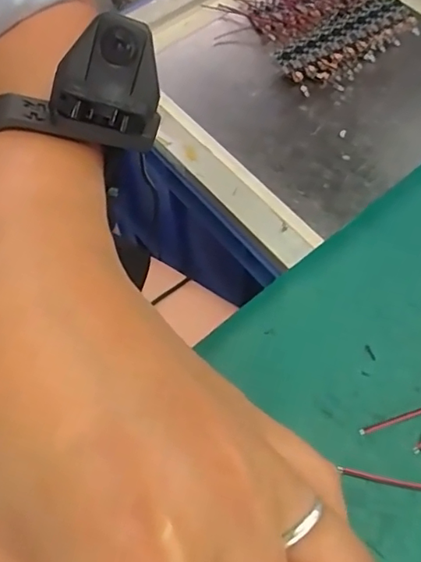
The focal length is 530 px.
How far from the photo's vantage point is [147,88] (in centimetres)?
16.4

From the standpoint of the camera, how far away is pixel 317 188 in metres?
0.492

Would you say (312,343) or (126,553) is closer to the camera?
(126,553)

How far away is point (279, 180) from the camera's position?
19.35 inches

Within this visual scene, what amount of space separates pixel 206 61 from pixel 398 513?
1.641ft

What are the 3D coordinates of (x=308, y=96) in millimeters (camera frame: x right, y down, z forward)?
(102, -193, 534)

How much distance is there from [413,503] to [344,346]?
0.195 ft

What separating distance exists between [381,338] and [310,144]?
1.087 feet

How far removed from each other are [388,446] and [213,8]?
0.546 metres

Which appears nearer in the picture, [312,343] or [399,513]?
[399,513]

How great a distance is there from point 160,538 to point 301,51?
54.8 centimetres

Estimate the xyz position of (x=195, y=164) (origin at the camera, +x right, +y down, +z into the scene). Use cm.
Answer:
(-1.4, -10.9, 47.9)

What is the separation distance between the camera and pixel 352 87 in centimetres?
54.5

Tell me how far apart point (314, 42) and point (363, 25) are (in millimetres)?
57

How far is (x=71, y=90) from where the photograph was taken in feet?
0.526

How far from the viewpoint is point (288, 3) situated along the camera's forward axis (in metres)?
0.579

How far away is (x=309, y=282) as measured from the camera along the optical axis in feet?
0.781

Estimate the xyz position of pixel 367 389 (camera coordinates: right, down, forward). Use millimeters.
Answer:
(62, 42, 216)

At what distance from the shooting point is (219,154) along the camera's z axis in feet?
1.617

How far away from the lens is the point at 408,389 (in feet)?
0.707

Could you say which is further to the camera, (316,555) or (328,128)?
(328,128)

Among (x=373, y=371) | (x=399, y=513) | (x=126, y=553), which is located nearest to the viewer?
(x=126, y=553)

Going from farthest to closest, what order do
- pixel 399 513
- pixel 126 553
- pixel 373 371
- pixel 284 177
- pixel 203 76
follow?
pixel 203 76
pixel 284 177
pixel 373 371
pixel 399 513
pixel 126 553
